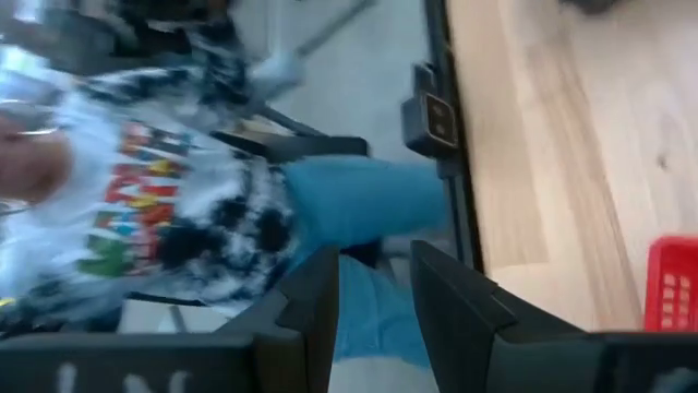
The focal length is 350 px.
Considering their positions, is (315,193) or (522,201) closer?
(522,201)

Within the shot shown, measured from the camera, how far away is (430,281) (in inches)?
3.60

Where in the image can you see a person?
(164, 207)

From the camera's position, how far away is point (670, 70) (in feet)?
0.758

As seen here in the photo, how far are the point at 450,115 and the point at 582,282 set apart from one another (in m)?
0.173

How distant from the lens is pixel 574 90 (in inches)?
10.74

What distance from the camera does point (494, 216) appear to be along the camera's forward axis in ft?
0.982

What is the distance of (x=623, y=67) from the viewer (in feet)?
0.823

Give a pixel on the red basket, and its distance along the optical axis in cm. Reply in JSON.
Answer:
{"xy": [675, 295], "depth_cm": 17.6}

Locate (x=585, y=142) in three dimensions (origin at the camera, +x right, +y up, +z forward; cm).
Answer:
(17.6, 4.1, 26.0)

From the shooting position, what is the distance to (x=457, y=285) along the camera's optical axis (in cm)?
7.6

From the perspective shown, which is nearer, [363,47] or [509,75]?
[509,75]

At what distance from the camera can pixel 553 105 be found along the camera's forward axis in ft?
0.925

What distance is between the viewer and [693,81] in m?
0.221

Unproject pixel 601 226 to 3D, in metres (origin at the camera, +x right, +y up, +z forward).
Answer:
(0.174, -0.020, 0.240)

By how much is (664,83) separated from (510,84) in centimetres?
10.7

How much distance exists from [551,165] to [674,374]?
273 mm

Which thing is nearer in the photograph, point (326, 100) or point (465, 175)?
point (465, 175)

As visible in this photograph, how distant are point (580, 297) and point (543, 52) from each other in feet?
0.654
